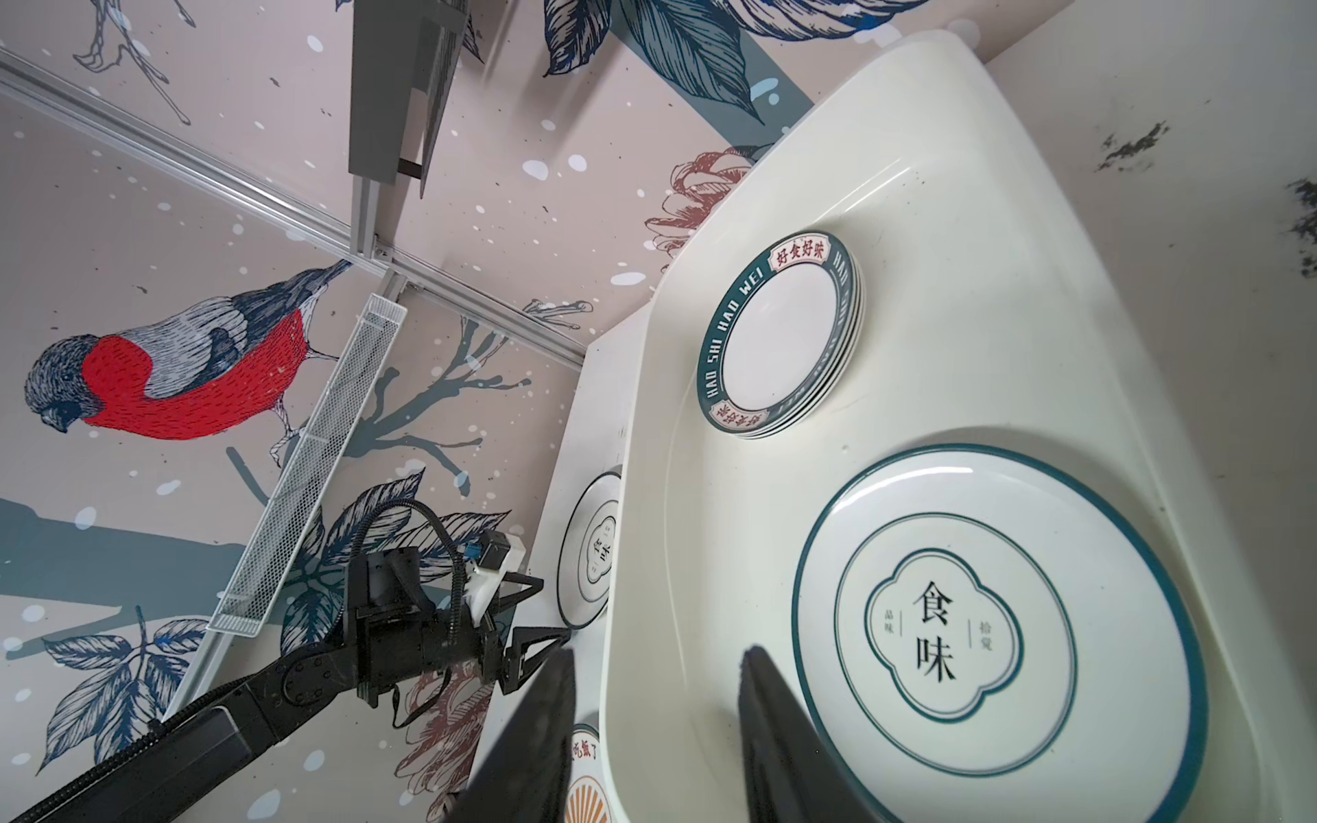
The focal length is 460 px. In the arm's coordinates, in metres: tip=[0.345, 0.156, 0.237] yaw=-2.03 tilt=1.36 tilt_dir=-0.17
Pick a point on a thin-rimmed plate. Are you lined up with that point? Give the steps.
Thin-rimmed plate: pixel (999, 658)
Spot straight below the gripper: (1064, 761)
Error right in the picture ≈ -0.007 m
Error up in the picture ≈ 0.038 m
Picture right, in the arm's axes = (cos(yaw), sin(yaw)) = (cos(-2.03), sin(-2.03)) = (-0.443, -0.896)
Picture up, in the arm's axes = (-sin(yaw), cos(yaw)) = (0.896, -0.443)
Move = error right × picture right + error up × picture up = -0.007 × (-0.443, -0.896) + 0.038 × (0.896, -0.443) = (0.037, -0.011) m
Target = tip + move = (0.345, 0.156) + (0.037, -0.011) = (0.382, 0.145) m
Length of the move = √(0.037² + (-0.011)²) = 0.039 m
Lined up (within 0.02 m)? 0.039 ≥ 0.02, so no
